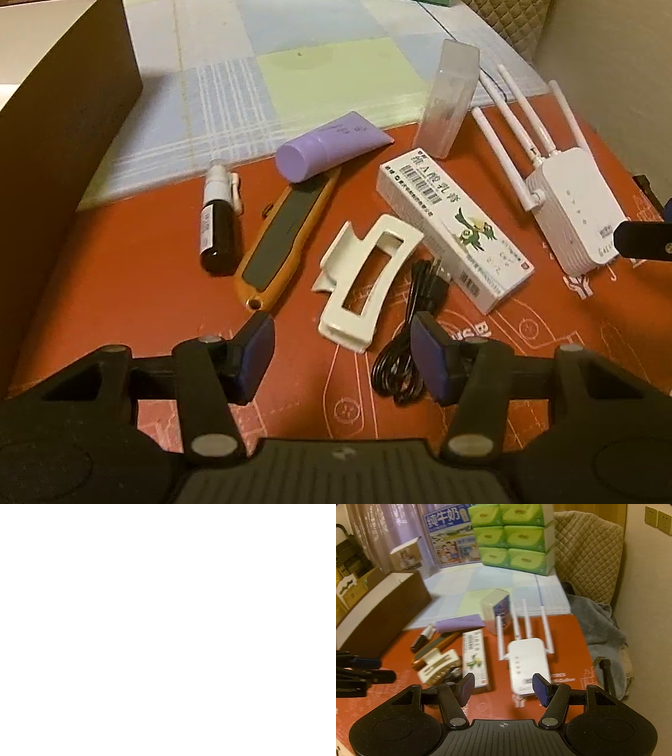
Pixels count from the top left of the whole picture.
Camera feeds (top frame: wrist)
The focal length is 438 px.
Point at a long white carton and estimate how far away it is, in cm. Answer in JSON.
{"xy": [455, 229], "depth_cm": 28.0}
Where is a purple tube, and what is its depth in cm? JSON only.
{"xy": [331, 147], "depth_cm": 30.0}
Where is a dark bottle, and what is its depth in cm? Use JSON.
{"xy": [219, 223], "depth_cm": 27.7}
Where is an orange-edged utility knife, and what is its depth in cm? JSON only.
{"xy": [285, 247], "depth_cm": 27.3}
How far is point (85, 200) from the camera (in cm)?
30.0
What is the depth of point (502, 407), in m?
0.070
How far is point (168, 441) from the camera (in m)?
0.211
